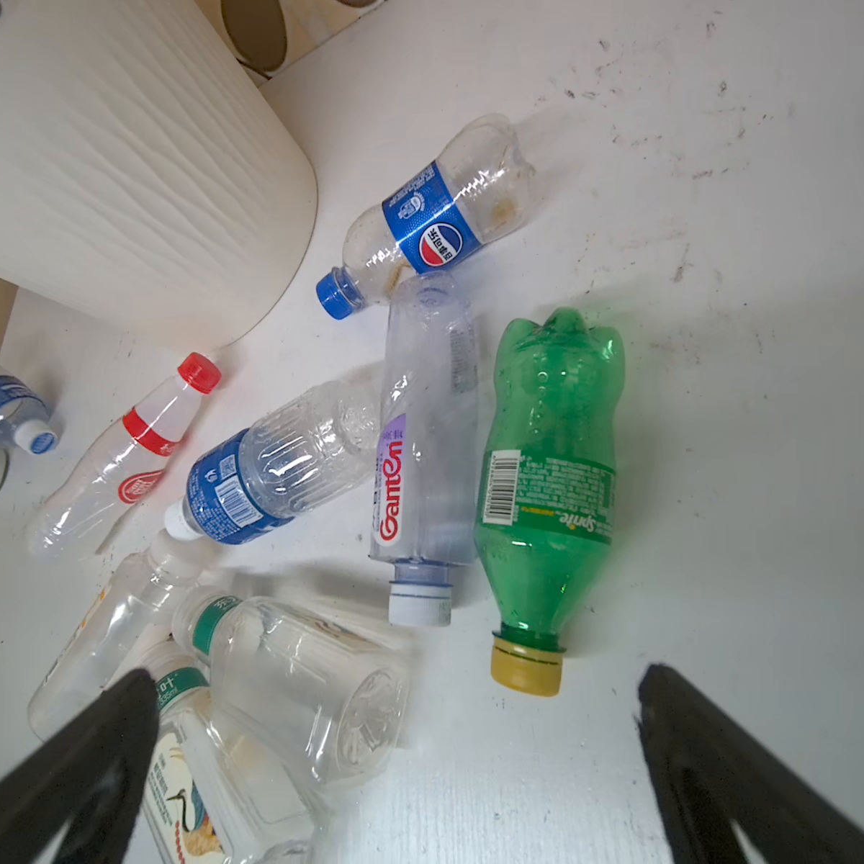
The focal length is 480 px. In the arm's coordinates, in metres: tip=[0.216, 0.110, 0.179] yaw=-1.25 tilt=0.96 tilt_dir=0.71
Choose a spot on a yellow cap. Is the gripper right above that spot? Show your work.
Yellow cap: at (524, 667)
Where the gripper would land: (547, 660)
Error right in the picture ≈ -0.009 m
Error up in the picture ≈ -0.002 m
Picture right, in the arm's axes = (cos(yaw), sin(yaw)) = (cos(-1.25), sin(-1.25)) = (0.315, -0.949)
Picture up, in the arm's axes = (-sin(yaw), cos(yaw)) = (0.949, 0.315)
Move = error right × picture right + error up × picture up = -0.009 × (0.315, -0.949) + (-0.002) × (0.949, 0.315) = (-0.005, 0.008) m
New position = tip + move = (0.216, 0.110) + (-0.005, 0.008) = (0.211, 0.118) m
Distance to move = √((-0.005)² + 0.008²) = 0.009 m
Lined up (within 0.02 m)? 0.009 < 0.02, so yes
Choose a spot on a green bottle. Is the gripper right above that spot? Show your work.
Green bottle: at (543, 532)
Where the gripper would land: (547, 660)
Error right in the picture ≈ 0.007 m
Error up in the picture ≈ 0.047 m
Picture right, in the arm's axes = (cos(yaw), sin(yaw)) = (cos(-1.25), sin(-1.25)) = (0.315, -0.949)
Picture up, in the arm's axes = (-sin(yaw), cos(yaw)) = (0.949, 0.315)
Move = error right × picture right + error up × picture up = 0.007 × (0.315, -0.949) + 0.047 × (0.949, 0.315) = (0.047, 0.008) m
New position = tip + move = (0.216, 0.110) + (0.047, 0.008) = (0.263, 0.118) m
Distance to move = √(0.047² + 0.008²) = 0.048 m
Lined up (within 0.02 m)? 0.048 ≥ 0.02, so no
